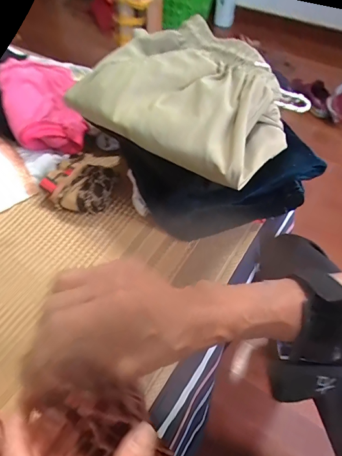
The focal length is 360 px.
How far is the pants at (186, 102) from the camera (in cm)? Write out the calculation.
Endpoints: (111, 52), (287, 147)
True size ~ 23.7 cm
Size in the image = sqrt((287 - 111)**2 + (147 - 52)**2) = 200 px
Depth = focal length * true size / size in the image = 360 * 23.7 / 200 = 42.7 cm
